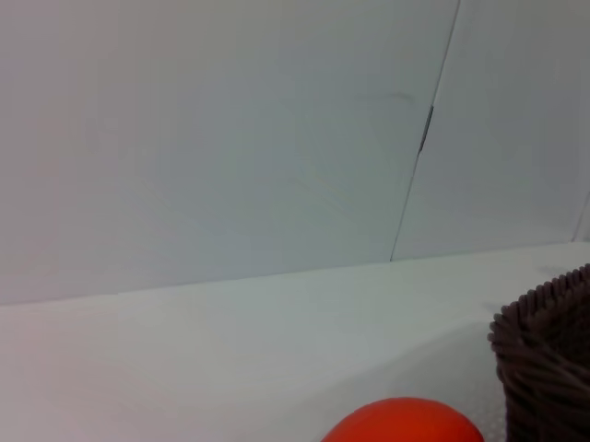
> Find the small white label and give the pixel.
not found
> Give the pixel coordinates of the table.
(231, 350)
